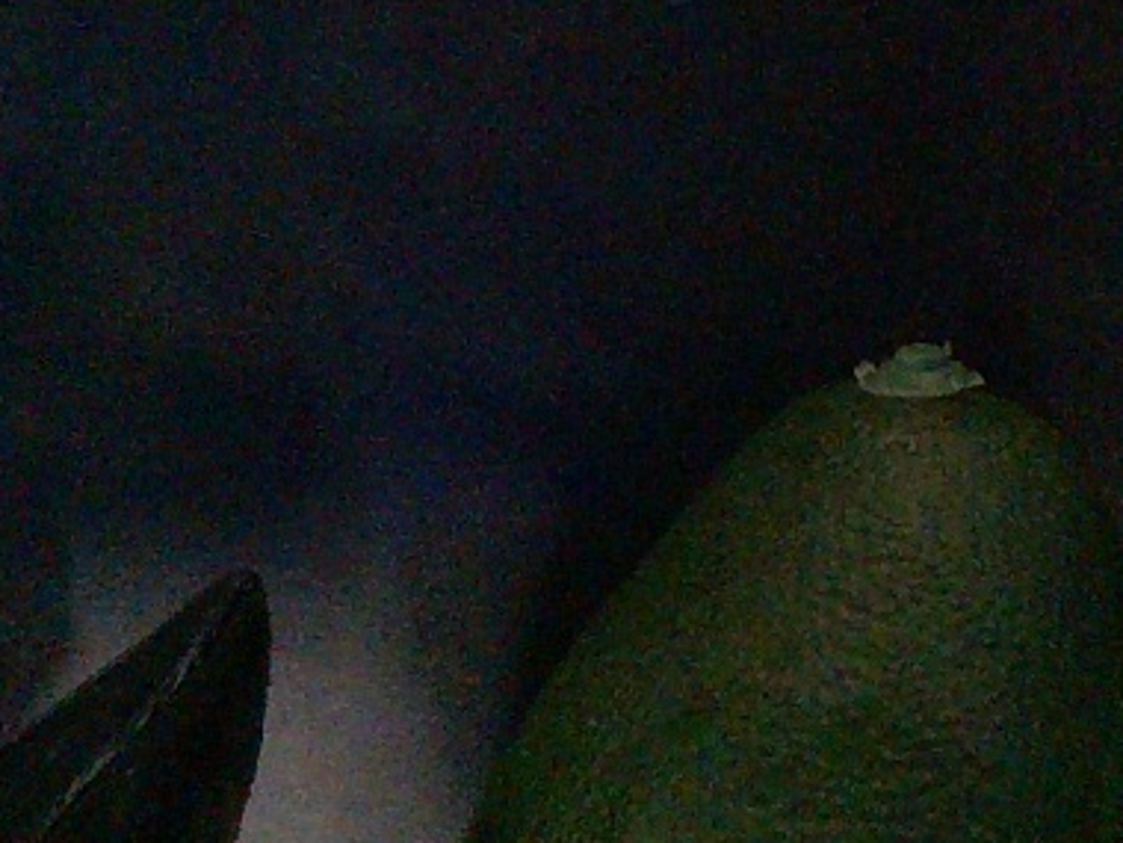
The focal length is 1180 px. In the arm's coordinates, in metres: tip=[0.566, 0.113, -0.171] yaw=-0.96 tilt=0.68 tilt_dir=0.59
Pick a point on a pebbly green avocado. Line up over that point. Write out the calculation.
Pebbly green avocado: at (846, 758)
Spot straight below the gripper: (746, 621)
Error right in the image ≈ 0.003 m
Error up in the image ≈ -0.006 m
Image right, in the arm's axes = (cos(yaw), sin(yaw)) = (cos(-0.96), sin(-0.96)) = (0.574, -0.819)
Image up, in the arm's axes = (-sin(yaw), cos(yaw)) = (0.819, 0.574)
Move = error right × image right + error up × image up = 0.003 × (0.574, -0.819) + (-0.006) × (0.819, 0.574) = (-0.003, -0.006) m
New position = tip + move = (0.566, 0.113) + (-0.003, -0.006) = (0.563, 0.107) m
Distance to move = √((-0.003)² + (-0.006)²) = 0.007 m
Lined up already (within 0.02 m)? 0.007 < 0.02, so yes
